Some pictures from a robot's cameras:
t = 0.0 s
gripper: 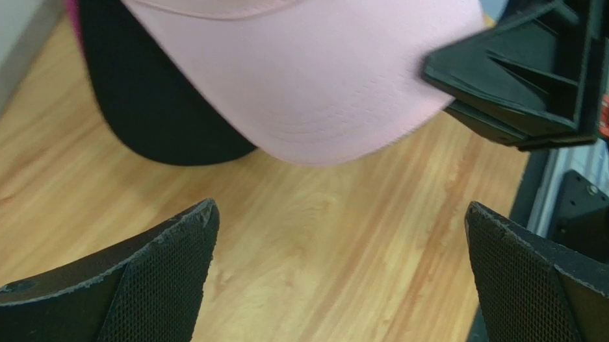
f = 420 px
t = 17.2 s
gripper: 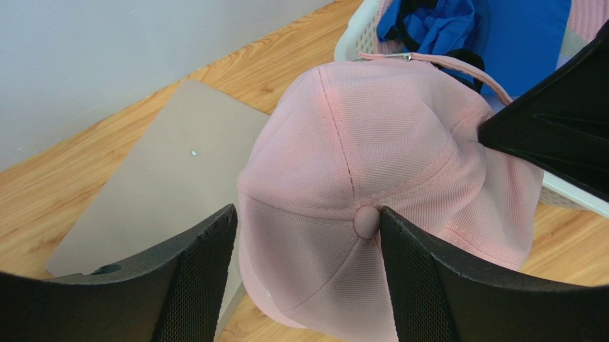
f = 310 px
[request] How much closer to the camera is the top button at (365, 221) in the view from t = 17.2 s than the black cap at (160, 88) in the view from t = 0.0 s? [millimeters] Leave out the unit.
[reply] 141
